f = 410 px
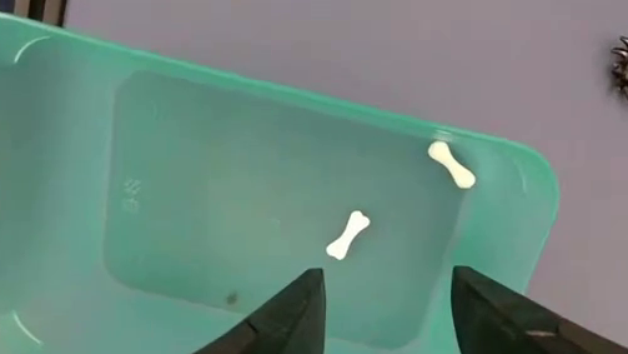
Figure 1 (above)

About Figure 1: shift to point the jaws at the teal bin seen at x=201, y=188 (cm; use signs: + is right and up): -8.1, 0.4
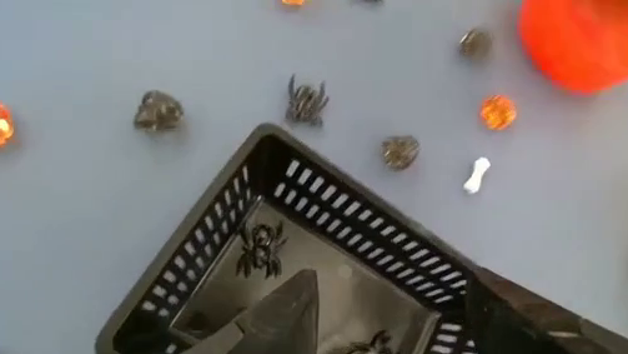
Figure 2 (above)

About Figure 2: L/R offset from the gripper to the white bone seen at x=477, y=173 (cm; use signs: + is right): 7.6
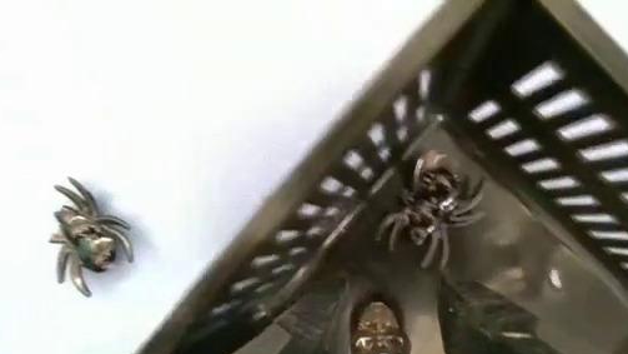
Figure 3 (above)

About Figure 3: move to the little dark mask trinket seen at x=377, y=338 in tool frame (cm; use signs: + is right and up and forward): -0.2, -2.1, 0.9
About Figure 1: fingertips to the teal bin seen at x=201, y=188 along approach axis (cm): 9.3
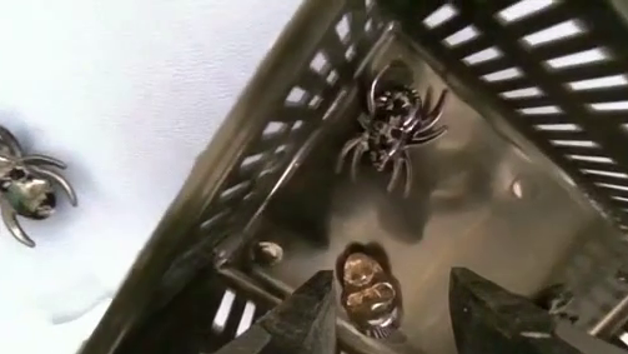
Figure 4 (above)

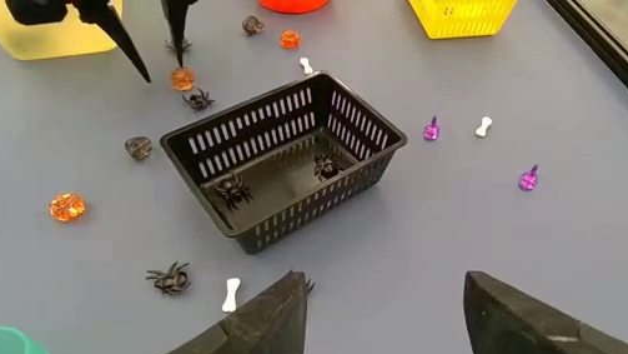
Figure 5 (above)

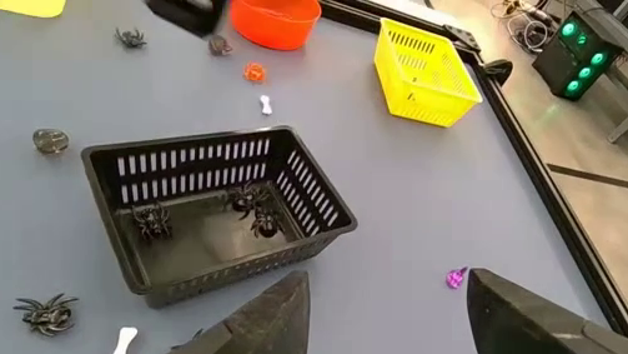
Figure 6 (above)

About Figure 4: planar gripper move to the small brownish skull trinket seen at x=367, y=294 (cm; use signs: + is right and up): -0.5, -0.9
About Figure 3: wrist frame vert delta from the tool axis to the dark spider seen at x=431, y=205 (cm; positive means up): 1.9
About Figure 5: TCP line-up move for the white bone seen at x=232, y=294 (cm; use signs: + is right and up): -9.1, -9.0
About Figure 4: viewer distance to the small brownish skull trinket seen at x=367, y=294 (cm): 12.6
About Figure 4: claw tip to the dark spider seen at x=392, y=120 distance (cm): 4.6
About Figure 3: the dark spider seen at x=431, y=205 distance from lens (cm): 12.0
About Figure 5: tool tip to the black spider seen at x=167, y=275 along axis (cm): 16.4
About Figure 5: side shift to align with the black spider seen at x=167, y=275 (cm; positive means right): -14.0
